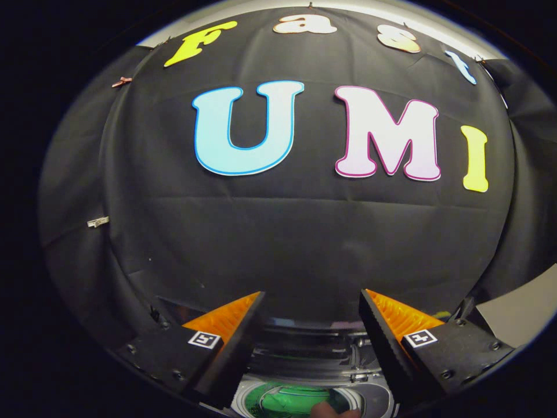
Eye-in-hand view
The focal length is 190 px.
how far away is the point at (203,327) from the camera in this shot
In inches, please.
roughly 3.3 inches
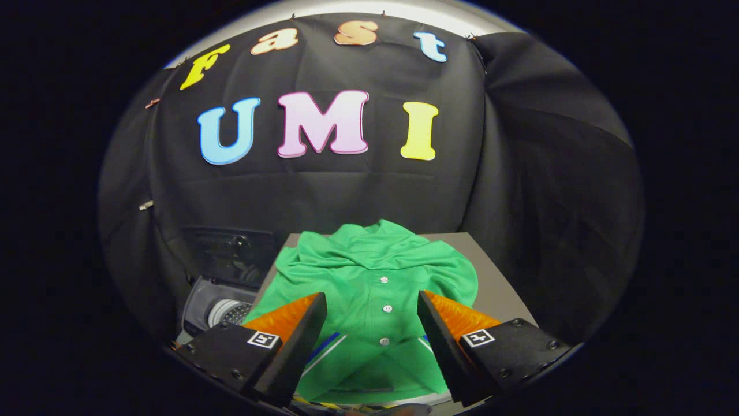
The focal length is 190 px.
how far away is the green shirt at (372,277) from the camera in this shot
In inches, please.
roughly 9.2 inches
